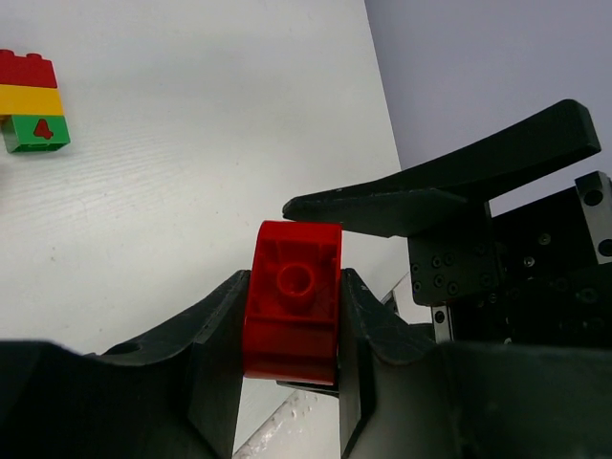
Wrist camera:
Depth of the red curved lego at pixel <292, 316> from the viewer? -> 12.1 cm
The spot at pixel <244, 210> from the red curved lego at pixel <292, 316>, distance? -> 31.1 cm
Now determine: the spot at pixel <244, 210> or the spot at pixel <342, 35>, which is farther from the camera? -> the spot at pixel <342, 35>
